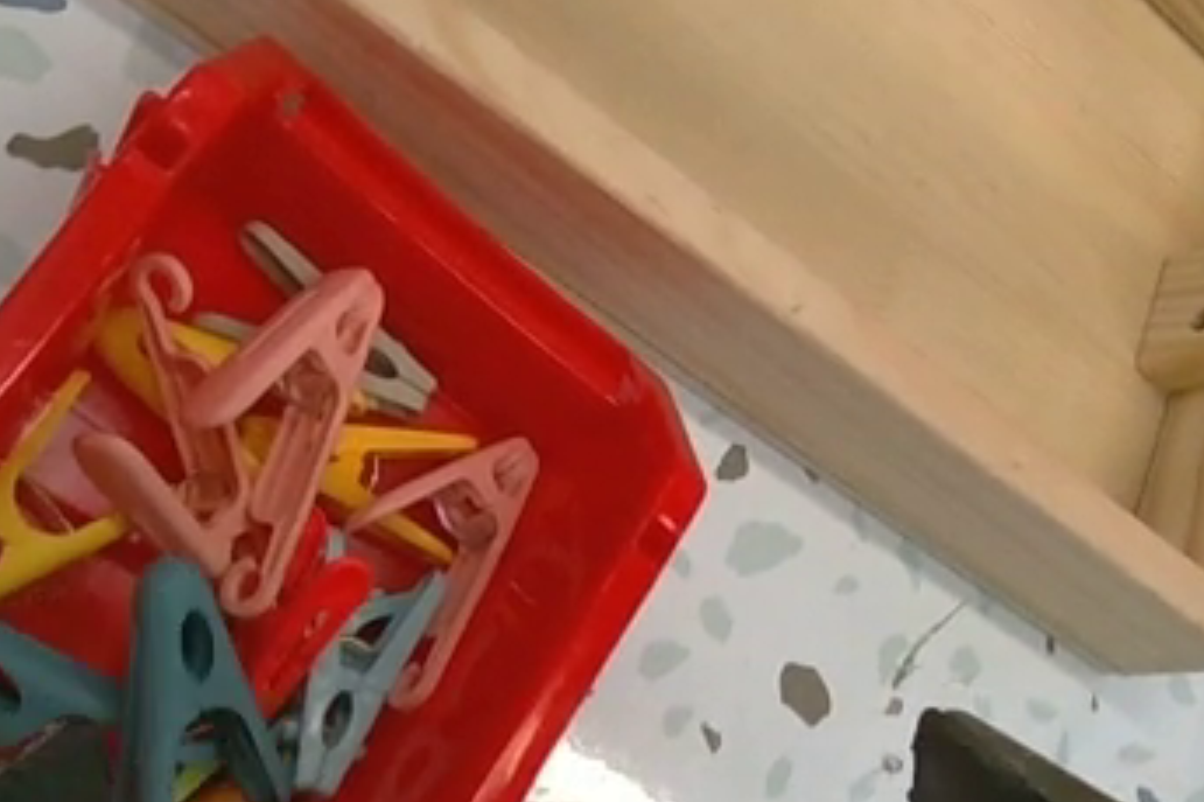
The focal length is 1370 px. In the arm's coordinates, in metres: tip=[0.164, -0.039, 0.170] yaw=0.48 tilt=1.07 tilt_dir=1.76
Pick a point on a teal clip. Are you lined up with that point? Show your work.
Teal clip: pixel (348, 681)
Where the gripper would land if lowered vertically: (217, 753)
Gap right in the picture ≈ 0.024 m
Gap up in the picture ≈ 0.014 m
Picture right, in the arm's axes = (cos(yaw), sin(yaw)) = (cos(0.48), sin(0.48)) = (0.887, 0.462)
Picture up, in the arm's axes = (-sin(yaw), cos(yaw)) = (-0.462, 0.887)
Move = gap right · picture right + gap up · picture up = 0.024 · (0.887, 0.462) + 0.014 · (-0.462, 0.887) = (0.015, 0.024) m
Target = tip + move = (0.164, -0.039) + (0.015, 0.024) = (0.179, -0.015) m
Length of the move = √(0.015² + 0.024²) = 0.028 m
Lined up (within 0.02 m)? 0.028 ≥ 0.02, so no
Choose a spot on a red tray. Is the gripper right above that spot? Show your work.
Red tray: pixel (537, 653)
Where the gripper would land if lowered vertically: (217, 753)
Gap right in the picture ≈ 0.048 m
Gap up in the picture ≈ 0.019 m
Picture right, in the arm's axes = (cos(yaw), sin(yaw)) = (cos(0.48), sin(0.48)) = (0.887, 0.462)
Picture up, in the arm's axes = (-sin(yaw), cos(yaw)) = (-0.462, 0.887)
Move = gap right · picture right + gap up · picture up = 0.048 · (0.887, 0.462) + 0.019 · (-0.462, 0.887) = (0.034, 0.039) m
Target = tip + move = (0.164, -0.039) + (0.034, 0.039) = (0.198, 0.000) m
Length of the move = √(0.034² + 0.039²) = 0.052 m
Lined up (within 0.02 m)? 0.052 ≥ 0.02, so no
